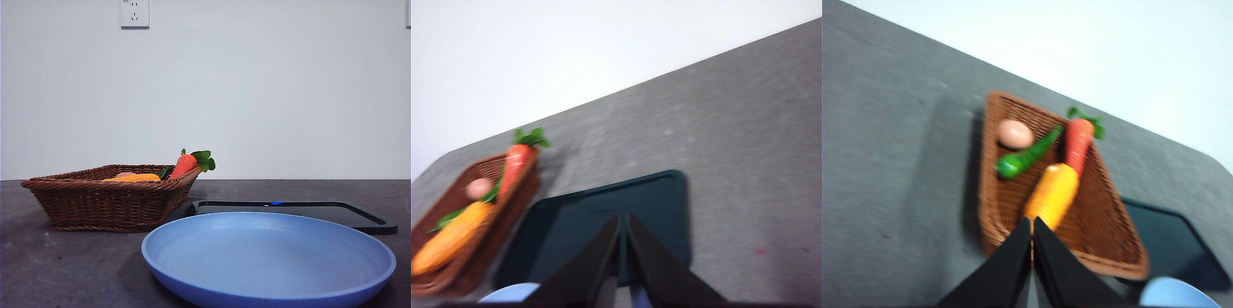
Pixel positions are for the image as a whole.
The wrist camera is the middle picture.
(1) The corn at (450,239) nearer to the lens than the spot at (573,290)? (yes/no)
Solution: No.
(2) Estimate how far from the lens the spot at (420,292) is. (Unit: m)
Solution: Its depth is about 0.340 meters.
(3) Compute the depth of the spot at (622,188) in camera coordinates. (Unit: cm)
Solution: Approximately 42.5 centimeters.
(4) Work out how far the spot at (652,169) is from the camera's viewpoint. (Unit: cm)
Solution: It's 43.6 centimeters away.
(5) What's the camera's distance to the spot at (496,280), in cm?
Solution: It's roughly 38.0 centimeters from the lens.
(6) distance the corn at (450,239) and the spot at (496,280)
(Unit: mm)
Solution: It comes to 120 millimeters.
